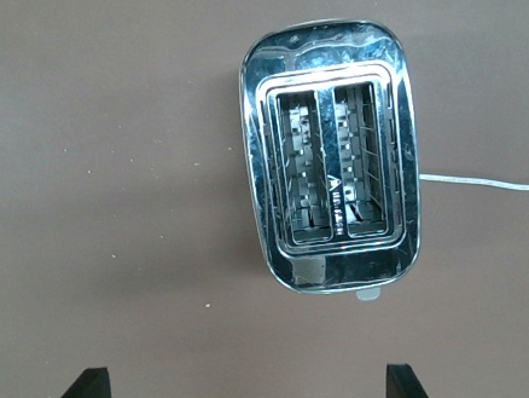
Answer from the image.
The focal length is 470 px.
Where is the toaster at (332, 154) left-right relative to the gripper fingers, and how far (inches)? The sideways correction needed to align the end effector with the toaster at (332, 154) is 2.4 in to the right.
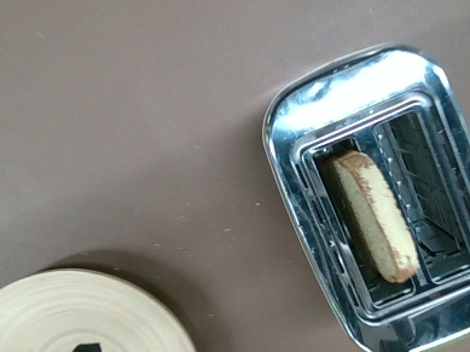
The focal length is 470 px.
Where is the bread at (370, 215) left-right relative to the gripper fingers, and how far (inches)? The sideways correction needed to align the end effector with the bread at (370, 215) is 3.4 in to the right.
